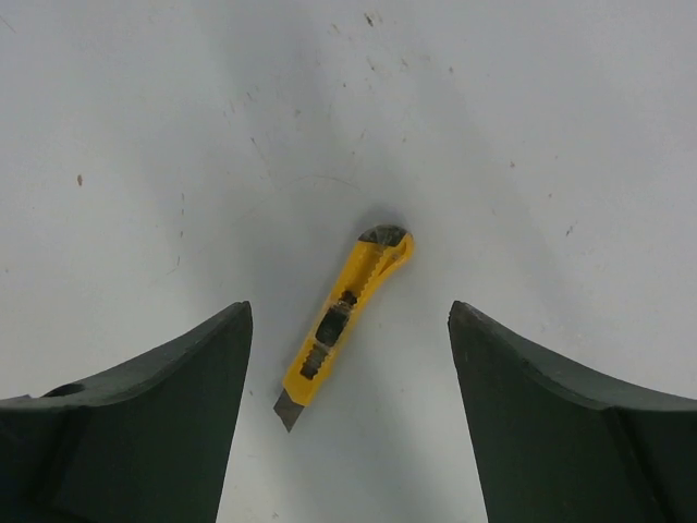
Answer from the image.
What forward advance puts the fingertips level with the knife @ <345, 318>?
Roughly 0.056 m ahead of the tips.
